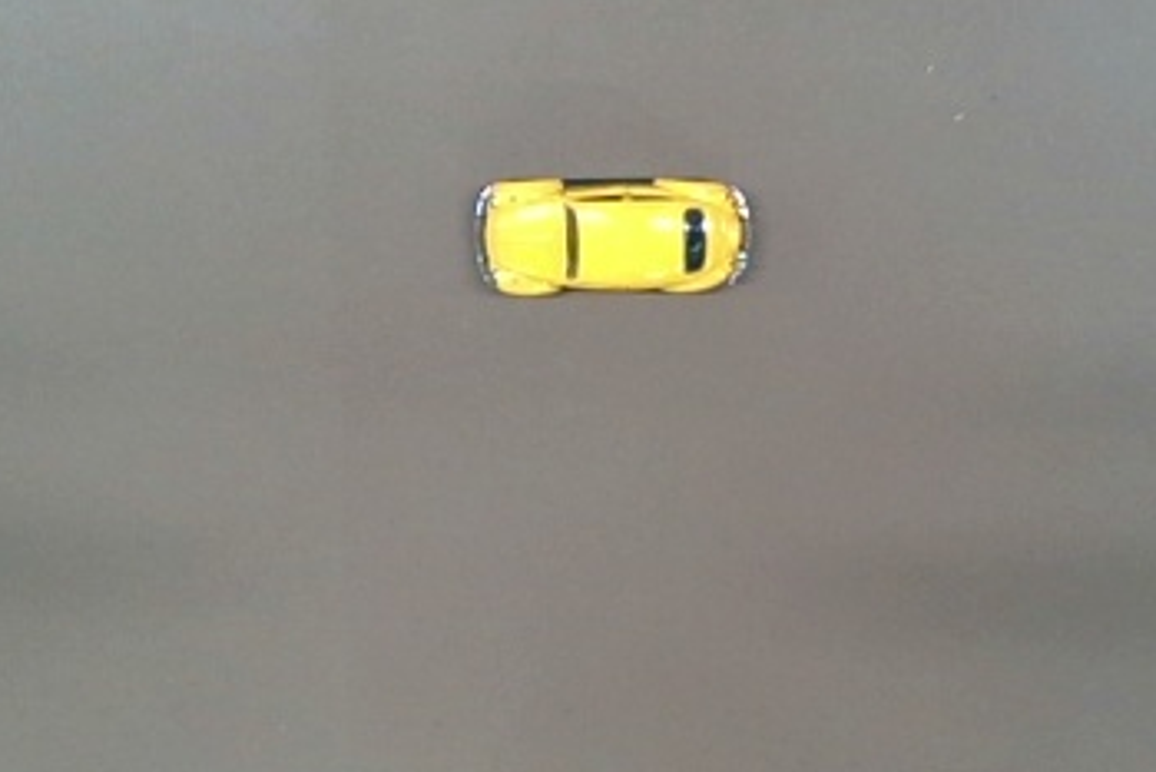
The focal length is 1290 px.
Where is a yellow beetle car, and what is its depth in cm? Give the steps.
Location: (551, 236)
Opposite edges: (478, 236), (750, 236)
Size in the image = 750 - 478 = 272 px
True size ~ 11.1 cm
Depth = focal length * true size / size in the image = 1290 * 11.1 / 272 = 52.6 cm
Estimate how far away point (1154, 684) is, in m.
0.59
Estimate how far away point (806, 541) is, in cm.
57.7
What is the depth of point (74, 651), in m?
0.60
